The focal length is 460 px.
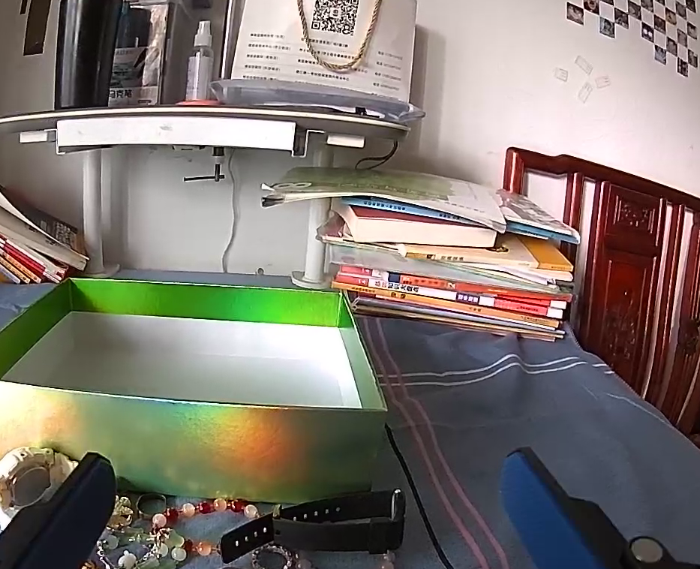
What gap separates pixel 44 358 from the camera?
1.115 feet

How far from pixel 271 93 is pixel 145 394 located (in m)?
0.332

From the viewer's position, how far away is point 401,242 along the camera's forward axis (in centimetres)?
51.3

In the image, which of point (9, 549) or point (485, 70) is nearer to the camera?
point (9, 549)

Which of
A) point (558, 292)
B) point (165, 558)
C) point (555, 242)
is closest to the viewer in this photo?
point (165, 558)

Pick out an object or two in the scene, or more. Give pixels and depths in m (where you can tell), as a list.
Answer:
- carved wooden headboard [692,286]: 0.892 m
- red-and-white bead string [182,522]
- white shelf [197,124]: 0.406 m
- black watch [325,522]: 0.232 m
- white watch [28,481]: 0.202 m
- empty green box [175,429]: 0.232 m

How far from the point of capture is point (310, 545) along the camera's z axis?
0.728 ft

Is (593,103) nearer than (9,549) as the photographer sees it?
No

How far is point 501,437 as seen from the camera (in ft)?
1.164

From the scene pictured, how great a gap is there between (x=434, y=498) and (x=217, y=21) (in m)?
0.701

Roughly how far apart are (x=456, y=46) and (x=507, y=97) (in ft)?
0.416

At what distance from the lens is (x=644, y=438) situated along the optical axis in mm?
362

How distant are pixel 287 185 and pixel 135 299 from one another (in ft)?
0.679

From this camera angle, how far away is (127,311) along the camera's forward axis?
1.343ft

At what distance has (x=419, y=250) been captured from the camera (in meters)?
0.511

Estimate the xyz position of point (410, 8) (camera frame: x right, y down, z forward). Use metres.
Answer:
(0.092, -0.392, 0.571)

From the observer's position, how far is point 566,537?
0.072 m

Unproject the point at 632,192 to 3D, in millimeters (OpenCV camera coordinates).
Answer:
(582, -198, 809)
